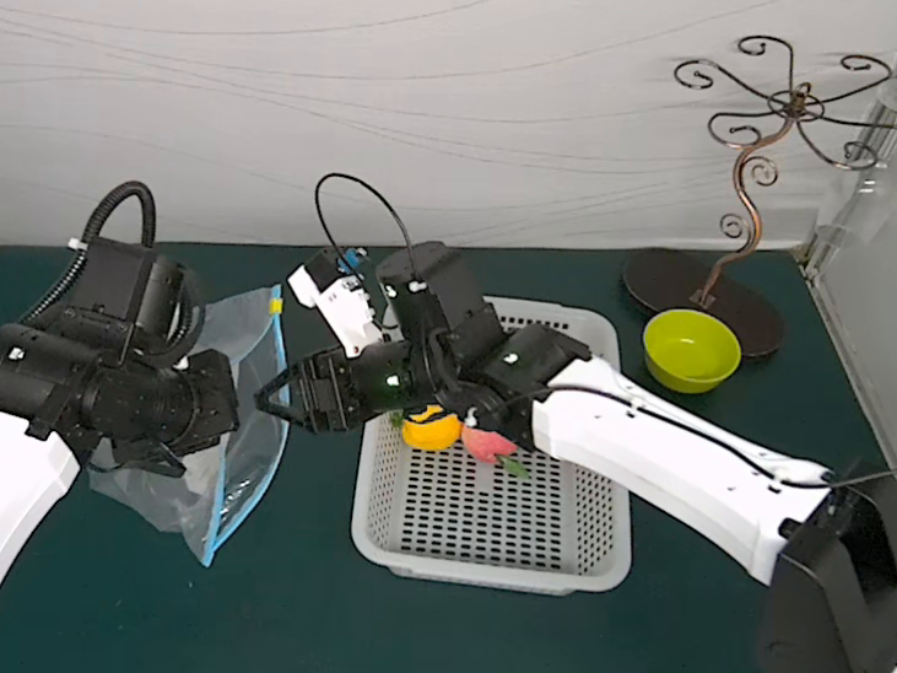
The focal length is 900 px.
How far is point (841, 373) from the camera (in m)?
1.116
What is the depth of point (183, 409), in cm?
64.1
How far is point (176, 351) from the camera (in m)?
0.639
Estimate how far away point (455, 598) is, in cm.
92.6
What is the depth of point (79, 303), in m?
0.570
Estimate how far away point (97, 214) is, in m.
0.591
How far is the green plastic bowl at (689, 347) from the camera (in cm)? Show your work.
Edge pixels: (654, 312), (724, 382)
Real size: about 11.7 cm
Size in pixels = sqrt((724 - 654)^2 + (382 - 312)^2) = 99 px
Distance from the camera = focal length * real size / size in pixels = 900 * 11.7 / 99 = 106.4 cm
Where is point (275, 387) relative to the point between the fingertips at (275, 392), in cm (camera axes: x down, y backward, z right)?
-0.7, 4.7, 0.4
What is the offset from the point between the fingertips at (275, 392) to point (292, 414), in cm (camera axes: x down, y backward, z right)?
1.5, 5.3, 1.9
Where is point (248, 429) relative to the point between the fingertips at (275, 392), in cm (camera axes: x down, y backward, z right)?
3.8, -4.9, -3.0
